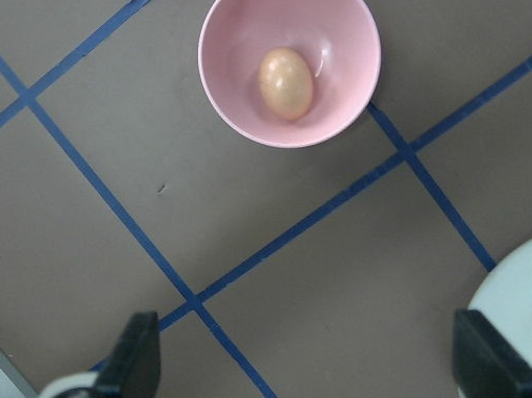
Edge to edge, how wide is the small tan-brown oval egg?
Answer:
0.042 m
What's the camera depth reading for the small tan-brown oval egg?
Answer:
0.377 m
